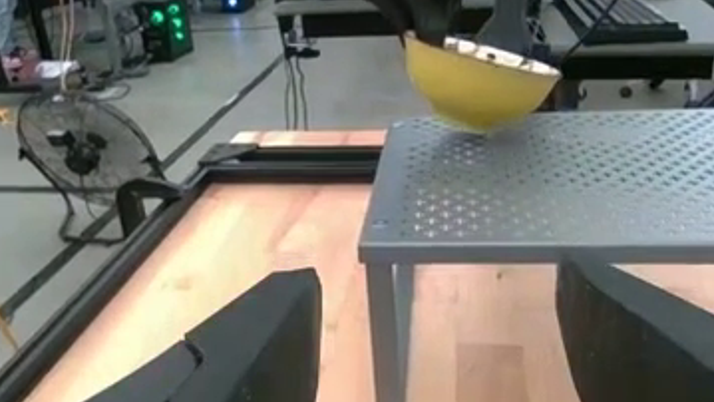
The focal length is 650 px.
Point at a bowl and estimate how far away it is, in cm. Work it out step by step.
Location: (484, 84)
Edges: (407, 67), (540, 107)
Size in pixels = √((540 − 407)² + (107 − 67)²) = 139 px
Real size ≈ 10.0 cm
Depth = focal length × real size ÷ size in pixels = 650 × 10.0 ÷ 139 = 46.8 cm
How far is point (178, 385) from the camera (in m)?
0.065
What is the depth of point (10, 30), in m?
4.503
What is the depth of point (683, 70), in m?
1.015
